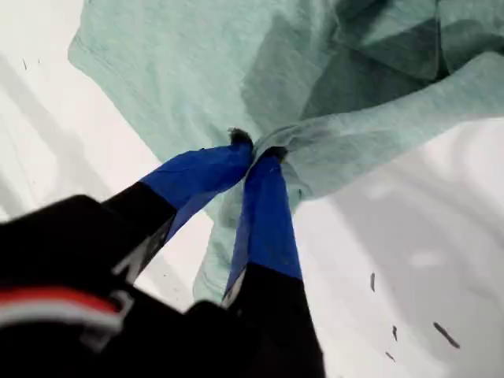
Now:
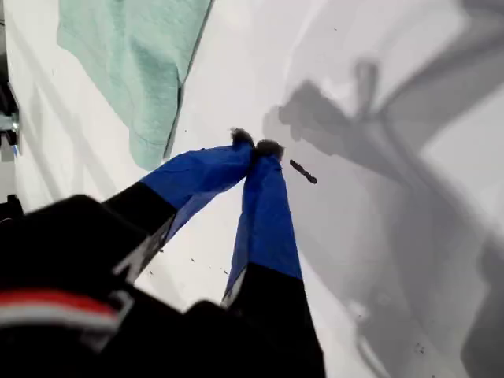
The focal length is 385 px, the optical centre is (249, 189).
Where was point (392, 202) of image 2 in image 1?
out of view
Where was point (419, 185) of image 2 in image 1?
out of view
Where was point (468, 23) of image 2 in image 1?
out of view
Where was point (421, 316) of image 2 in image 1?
out of view
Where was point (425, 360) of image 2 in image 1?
out of view
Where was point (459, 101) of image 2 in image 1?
out of view
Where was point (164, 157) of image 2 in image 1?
hidden
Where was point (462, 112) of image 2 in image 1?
out of view
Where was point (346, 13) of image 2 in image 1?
out of view
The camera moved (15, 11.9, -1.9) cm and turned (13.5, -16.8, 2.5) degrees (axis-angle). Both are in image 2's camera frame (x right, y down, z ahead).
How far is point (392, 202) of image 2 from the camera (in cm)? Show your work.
In image 1: out of view, so can't triangulate
Depth: about 14.2 cm
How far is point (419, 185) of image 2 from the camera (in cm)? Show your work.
In image 1: out of view, so can't triangulate
Depth: about 13.2 cm
